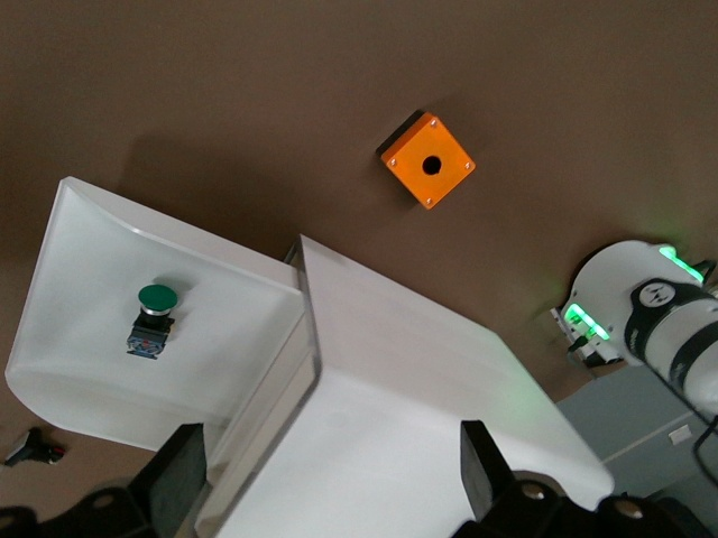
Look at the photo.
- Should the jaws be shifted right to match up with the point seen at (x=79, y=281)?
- no
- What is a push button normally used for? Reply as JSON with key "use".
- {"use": "pressing by hand to start or trigger a machine or circuit"}
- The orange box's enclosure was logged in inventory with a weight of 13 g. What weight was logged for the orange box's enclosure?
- 13 g
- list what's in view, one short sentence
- Two white bins, a green push button, an orange box with a hole, part of a white robot with green lights, and black gripper fingers are in view.
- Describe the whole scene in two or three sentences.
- Two white bins sit side by side on a brown surface, and one of them holds a single green-topped part. An orange box with a dark round hole lies on the surface outside the bins. A white robot with glowing green lights is at the right, and black gripper fingers show along the bottom edge.
